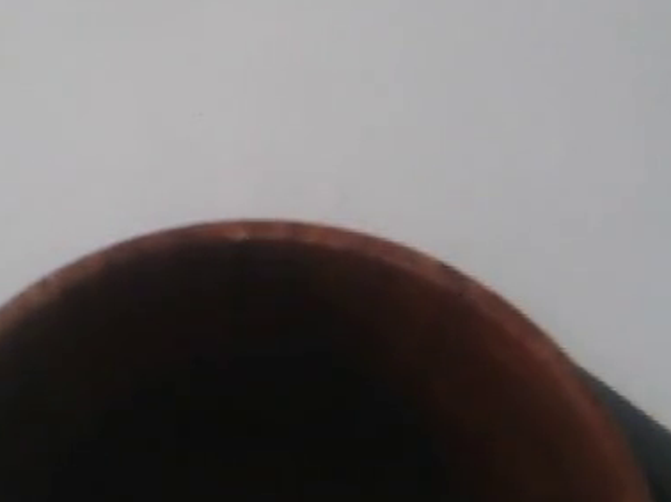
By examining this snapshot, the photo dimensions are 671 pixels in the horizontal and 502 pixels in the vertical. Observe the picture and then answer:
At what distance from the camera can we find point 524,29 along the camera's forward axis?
352mm

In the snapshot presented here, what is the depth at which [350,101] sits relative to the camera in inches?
11.92

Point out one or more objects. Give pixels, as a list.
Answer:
- wooden cup (247, 460)

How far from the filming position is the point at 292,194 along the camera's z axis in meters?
0.27

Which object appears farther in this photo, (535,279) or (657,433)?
(535,279)

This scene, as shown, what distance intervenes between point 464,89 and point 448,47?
2.9 centimetres

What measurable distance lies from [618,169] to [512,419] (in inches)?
8.02

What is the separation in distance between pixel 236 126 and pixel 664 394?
0.15 metres

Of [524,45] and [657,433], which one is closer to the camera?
[657,433]

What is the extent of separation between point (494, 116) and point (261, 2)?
106 mm

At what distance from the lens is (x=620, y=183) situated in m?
0.29

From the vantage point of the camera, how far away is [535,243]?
265 millimetres

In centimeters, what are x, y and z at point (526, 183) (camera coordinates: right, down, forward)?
(6.0, -2.2, 28.4)

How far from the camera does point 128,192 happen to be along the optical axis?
0.26m

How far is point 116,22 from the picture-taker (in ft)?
1.05

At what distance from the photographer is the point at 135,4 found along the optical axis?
13.05 inches

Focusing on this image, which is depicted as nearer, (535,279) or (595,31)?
(535,279)

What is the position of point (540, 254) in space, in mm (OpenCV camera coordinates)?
(59, 1, 262)
